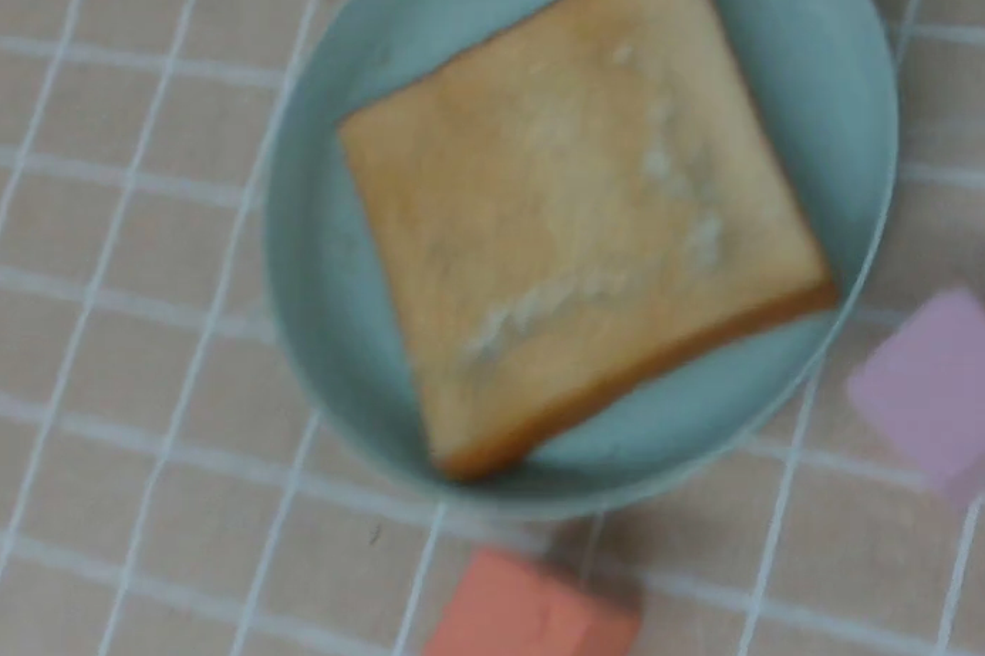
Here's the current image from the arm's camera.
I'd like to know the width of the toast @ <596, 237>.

Best guess: 11.3 cm.

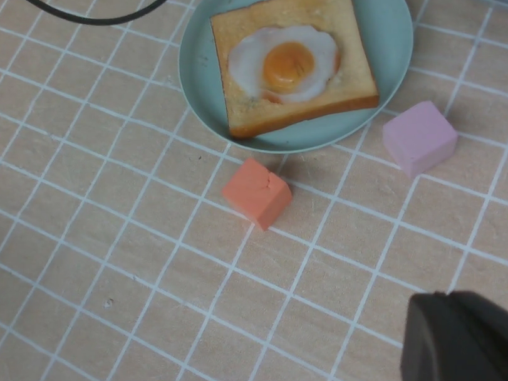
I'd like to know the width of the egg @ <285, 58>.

Best guess: 8.6 cm.

